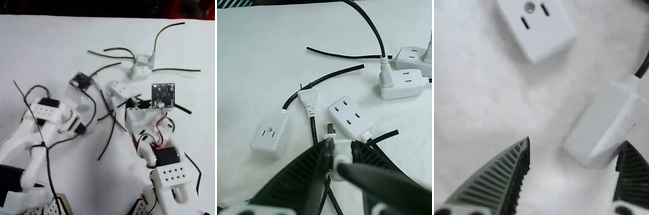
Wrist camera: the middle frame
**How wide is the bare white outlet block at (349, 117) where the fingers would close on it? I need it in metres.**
0.03 m.

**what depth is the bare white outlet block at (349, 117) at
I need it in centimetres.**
23 cm.

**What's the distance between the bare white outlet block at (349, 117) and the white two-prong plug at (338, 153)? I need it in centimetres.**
11 cm.

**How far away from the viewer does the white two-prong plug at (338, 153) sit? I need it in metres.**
0.12 m.

